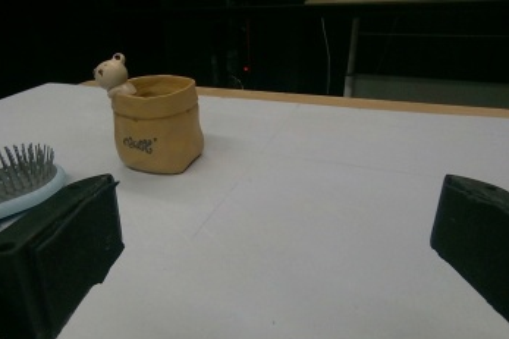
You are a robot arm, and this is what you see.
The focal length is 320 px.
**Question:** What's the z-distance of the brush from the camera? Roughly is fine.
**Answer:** 261 millimeters.

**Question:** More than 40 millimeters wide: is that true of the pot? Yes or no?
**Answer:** Yes

